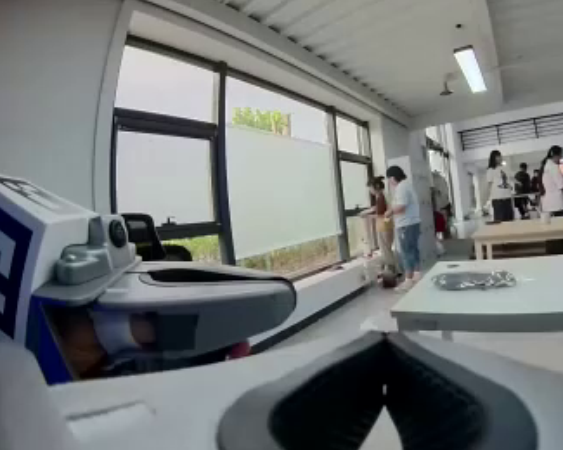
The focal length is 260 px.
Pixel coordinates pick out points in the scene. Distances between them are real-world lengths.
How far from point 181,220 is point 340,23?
2.342 meters

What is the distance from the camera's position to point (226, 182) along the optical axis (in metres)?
2.465

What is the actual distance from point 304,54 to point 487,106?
339.3 centimetres

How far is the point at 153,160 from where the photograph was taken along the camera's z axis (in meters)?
2.144

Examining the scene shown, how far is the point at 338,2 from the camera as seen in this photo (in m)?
1.856

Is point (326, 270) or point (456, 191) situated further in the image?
point (456, 191)

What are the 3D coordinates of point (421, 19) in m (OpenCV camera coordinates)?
(1.215, -2.070, 1.873)

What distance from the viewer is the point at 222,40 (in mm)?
2116

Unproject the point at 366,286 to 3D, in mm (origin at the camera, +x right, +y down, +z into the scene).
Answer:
(1114, 865, 3430)

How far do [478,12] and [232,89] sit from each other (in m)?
2.524

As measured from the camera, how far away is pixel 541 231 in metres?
1.248

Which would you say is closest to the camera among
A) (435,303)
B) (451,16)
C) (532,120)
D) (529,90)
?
(435,303)

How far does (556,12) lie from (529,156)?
10.995ft

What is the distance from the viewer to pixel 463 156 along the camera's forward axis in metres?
4.405

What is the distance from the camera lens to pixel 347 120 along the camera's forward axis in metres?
3.860

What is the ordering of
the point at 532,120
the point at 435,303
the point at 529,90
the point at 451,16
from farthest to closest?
the point at 532,120
the point at 529,90
the point at 451,16
the point at 435,303

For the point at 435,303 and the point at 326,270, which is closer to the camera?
the point at 435,303

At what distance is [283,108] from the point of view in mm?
3039

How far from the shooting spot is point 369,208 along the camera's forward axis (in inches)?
155.31

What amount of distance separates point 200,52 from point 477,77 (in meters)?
3.031

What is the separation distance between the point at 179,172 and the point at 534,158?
231.13 inches

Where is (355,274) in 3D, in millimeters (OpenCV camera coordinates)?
(921, 649, 3261)

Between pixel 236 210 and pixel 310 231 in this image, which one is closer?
pixel 236 210
